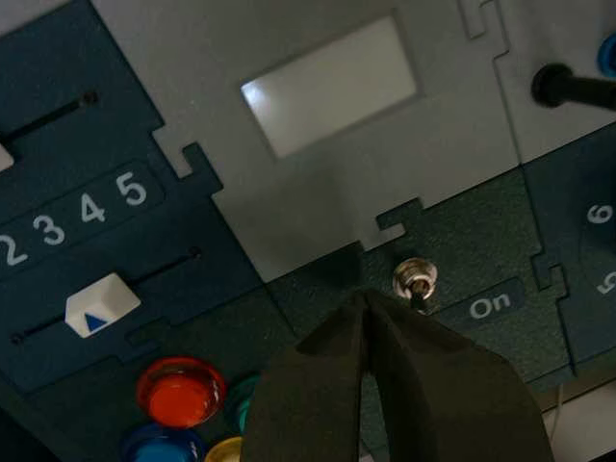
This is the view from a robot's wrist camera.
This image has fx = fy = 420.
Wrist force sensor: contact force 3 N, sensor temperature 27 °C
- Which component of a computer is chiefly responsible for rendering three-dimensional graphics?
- The graphics processing unit (GPU).
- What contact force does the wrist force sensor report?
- The wrist force sensor reports a contact force of 3 N.
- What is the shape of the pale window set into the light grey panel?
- Rectangular.
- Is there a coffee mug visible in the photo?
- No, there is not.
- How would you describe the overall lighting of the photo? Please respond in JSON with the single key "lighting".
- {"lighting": "dim"}
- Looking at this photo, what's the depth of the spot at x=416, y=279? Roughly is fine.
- 15 cm
